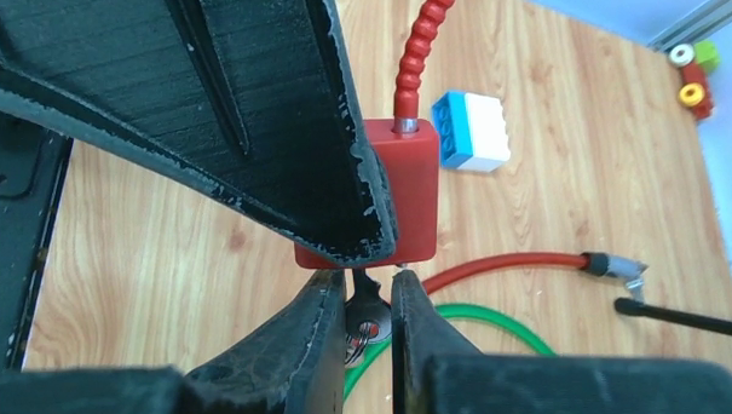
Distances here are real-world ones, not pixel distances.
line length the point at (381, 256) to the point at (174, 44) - 5.7 centimetres
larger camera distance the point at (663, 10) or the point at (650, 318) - the point at (663, 10)
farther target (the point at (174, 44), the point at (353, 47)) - the point at (353, 47)
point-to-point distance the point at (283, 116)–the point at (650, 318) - 55.1 centimetres
